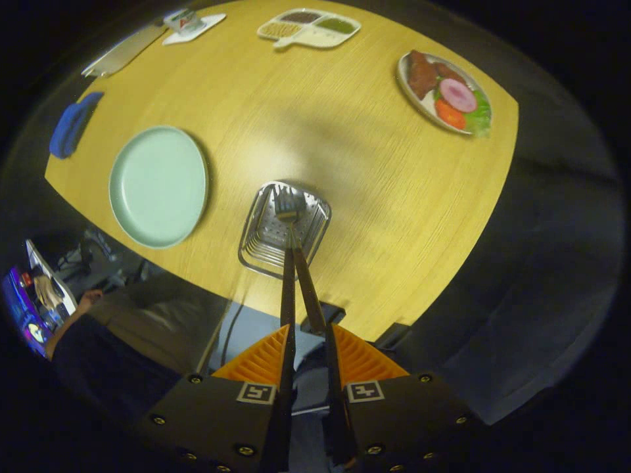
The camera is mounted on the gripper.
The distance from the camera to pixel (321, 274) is 329 mm.
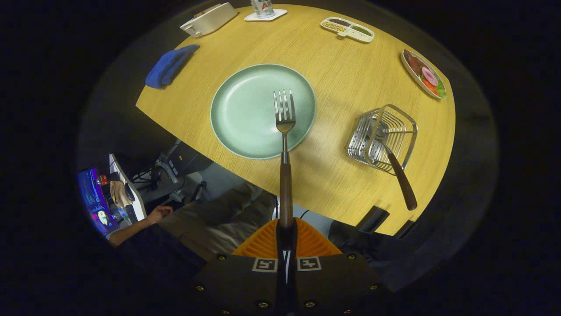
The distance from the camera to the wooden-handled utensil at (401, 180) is 142 mm.
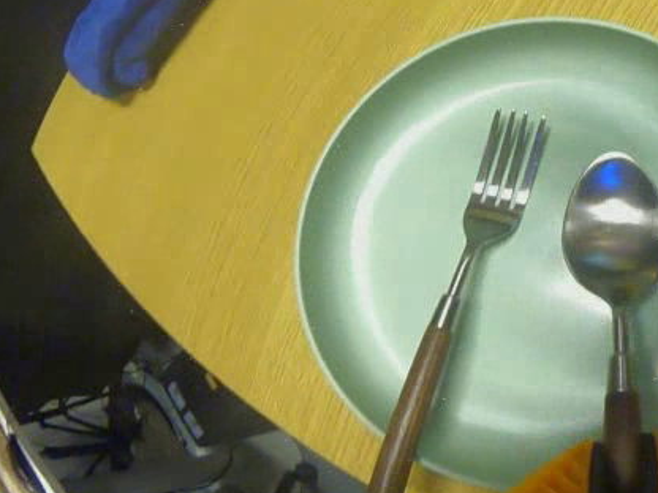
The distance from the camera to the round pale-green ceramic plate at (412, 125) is 241 mm.
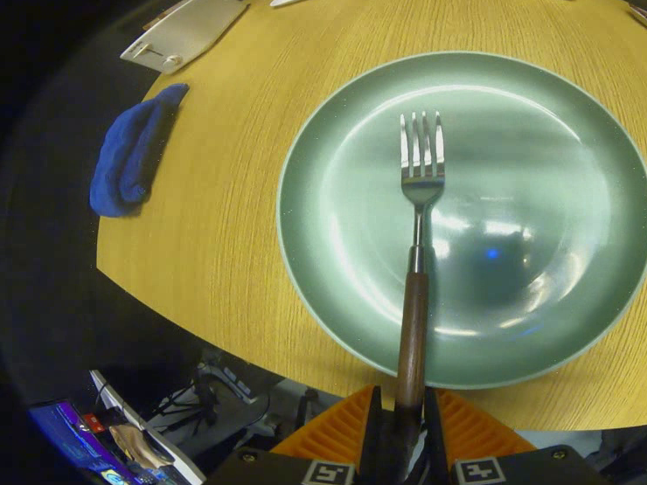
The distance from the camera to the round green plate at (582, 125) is 103 mm.
